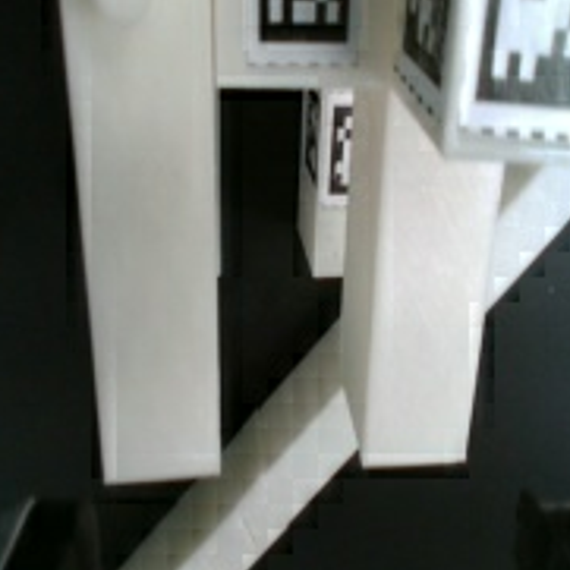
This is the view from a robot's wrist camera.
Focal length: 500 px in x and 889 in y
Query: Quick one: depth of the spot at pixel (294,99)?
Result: 0.213 metres or so.
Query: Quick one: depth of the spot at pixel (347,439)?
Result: 0.225 metres or so.
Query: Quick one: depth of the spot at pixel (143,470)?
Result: 0.130 metres or so.
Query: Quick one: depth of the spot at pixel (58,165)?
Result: 0.208 metres or so.
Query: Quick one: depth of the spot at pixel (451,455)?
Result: 0.142 metres or so.
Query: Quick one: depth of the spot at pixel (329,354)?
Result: 0.236 metres or so.
